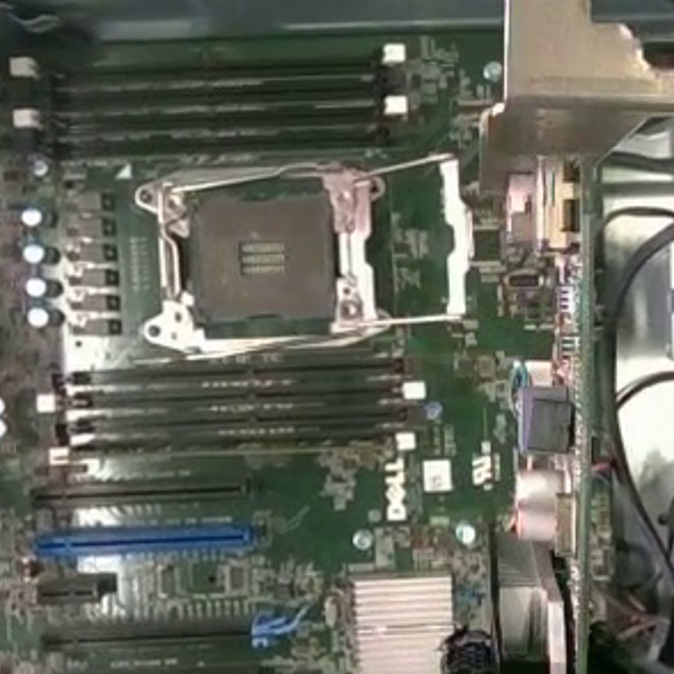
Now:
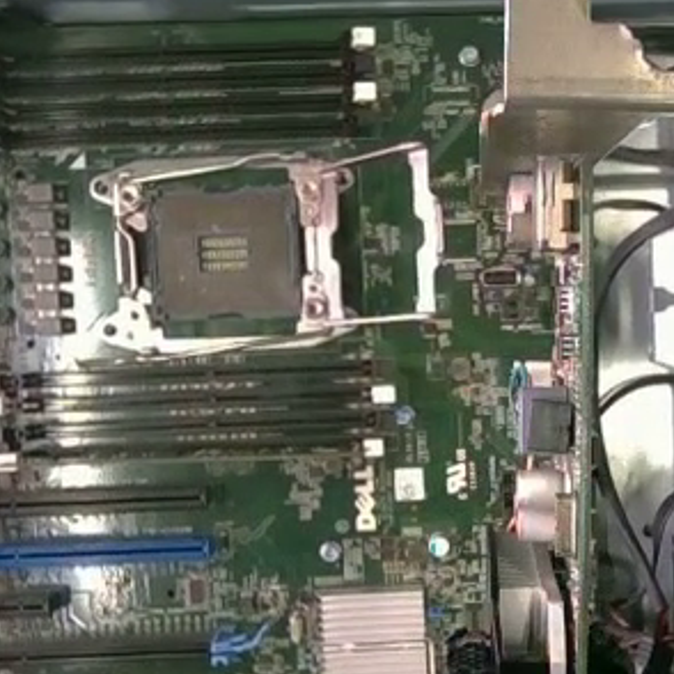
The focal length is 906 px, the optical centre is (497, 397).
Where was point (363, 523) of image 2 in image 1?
[393, 513]
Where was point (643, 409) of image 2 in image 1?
[658, 404]
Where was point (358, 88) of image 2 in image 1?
[390, 101]
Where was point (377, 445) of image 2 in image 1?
[408, 439]
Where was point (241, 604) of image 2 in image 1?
[279, 589]
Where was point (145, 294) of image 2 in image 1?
[188, 297]
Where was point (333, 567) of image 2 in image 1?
[366, 554]
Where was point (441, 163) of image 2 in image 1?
[467, 173]
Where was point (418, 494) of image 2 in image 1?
[445, 485]
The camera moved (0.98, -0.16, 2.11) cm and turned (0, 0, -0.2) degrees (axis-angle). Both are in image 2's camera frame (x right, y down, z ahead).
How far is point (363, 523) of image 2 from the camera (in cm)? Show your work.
Match in image 1: (393, 513)
Lens distortion: small
Corrected for the turn = (393, 513) rotated by (0, 0, 0.2) degrees = (393, 513)
Shift in x = 393 - 363 = 30 px
Pixels from centre = 393 - 497 = -104 px
Depth = (focal length * move right - pixels from centre * move ahead) / shift = (906 * 0.98 - (-104) * 2.11) / 30 = (887.88 - (-219.44)) / 30 = 1107.32 / 30 = 36.9 cm
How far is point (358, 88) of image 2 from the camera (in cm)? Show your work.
Match in image 1: (390, 101)
Lens distortion: small
Corrected for the turn = (390, 101) rotated by (0, 0, 0.2) degrees = (391, 101)
Shift in x = 391 - 358 = 33 px
Pixels from centre = 391 - 497 = -106 px
Depth = (focal length * move right - pixels from centre * move ahead) / shift = (906 * 0.98 - (-106) * 2.11) / 33 = (887.88 - (-223.66)) / 33 = 1111.54 / 33 = 33.7 cm
